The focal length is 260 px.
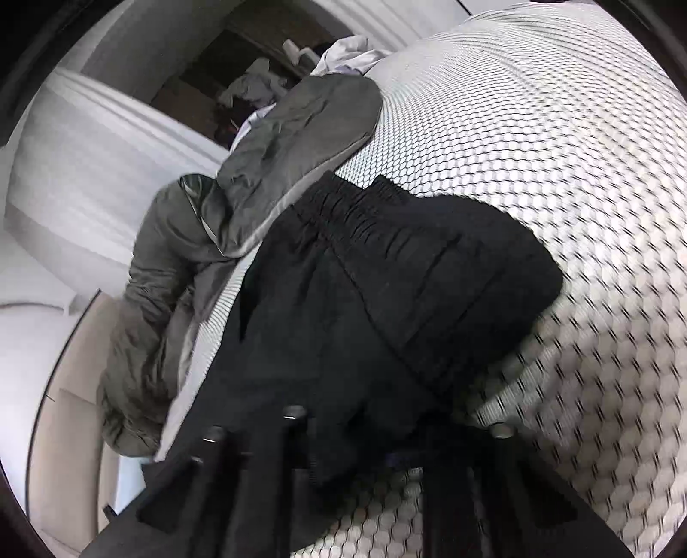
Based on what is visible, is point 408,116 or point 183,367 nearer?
point 408,116

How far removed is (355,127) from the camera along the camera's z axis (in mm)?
416

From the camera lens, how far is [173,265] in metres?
0.696

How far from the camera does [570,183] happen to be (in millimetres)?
115

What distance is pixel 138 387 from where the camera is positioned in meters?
0.625

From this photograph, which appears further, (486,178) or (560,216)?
(486,178)

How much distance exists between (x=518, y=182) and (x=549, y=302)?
3.84 inches

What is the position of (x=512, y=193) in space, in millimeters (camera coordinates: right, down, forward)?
(106, -71, 148)

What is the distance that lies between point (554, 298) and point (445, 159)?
176mm

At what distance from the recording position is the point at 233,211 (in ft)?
2.158

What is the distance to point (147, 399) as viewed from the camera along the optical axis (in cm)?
64.6

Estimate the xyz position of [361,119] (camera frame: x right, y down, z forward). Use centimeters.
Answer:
(1.2, -34.0, 42.6)

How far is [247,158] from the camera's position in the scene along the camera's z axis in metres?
0.731

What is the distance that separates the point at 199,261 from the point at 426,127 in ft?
2.213

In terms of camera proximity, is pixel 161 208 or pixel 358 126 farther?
pixel 161 208

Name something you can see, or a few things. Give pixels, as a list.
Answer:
- pants (386, 279)

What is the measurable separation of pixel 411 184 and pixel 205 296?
63.7cm

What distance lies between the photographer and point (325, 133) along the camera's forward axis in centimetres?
47.9
